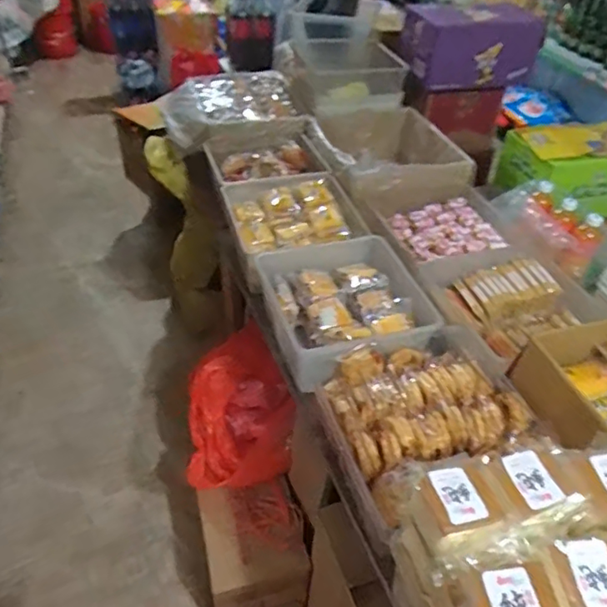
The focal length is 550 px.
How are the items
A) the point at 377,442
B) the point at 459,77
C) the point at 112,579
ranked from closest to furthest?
the point at 377,442 → the point at 112,579 → the point at 459,77

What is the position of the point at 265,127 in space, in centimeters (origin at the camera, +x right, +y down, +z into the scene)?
(-10.5, -48.8, 153.6)

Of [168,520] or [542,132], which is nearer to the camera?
[168,520]

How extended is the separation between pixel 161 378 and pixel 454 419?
1.20 metres

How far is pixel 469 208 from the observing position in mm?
1404

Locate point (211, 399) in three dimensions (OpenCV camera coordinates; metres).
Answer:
(-0.224, 0.234, 1.348)

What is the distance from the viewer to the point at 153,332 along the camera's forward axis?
2.10 meters

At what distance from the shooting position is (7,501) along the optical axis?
4.895 ft

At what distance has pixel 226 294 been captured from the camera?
164.5cm

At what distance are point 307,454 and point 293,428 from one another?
2.69 inches

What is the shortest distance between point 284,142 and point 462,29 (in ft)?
2.16

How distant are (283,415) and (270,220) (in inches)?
18.54

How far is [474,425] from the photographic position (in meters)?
0.88

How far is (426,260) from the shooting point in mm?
1265

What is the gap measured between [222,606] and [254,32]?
7.052 feet

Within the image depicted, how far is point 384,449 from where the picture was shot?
0.83 m

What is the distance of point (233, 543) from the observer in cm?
125.2

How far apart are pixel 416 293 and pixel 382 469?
1.503 ft

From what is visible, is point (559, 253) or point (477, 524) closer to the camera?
point (477, 524)

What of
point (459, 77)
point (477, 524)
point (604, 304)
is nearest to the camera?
point (477, 524)

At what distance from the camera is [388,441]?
83.6 cm

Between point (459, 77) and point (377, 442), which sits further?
point (459, 77)

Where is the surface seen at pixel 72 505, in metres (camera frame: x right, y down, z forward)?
(-0.612, 0.535, 1.467)
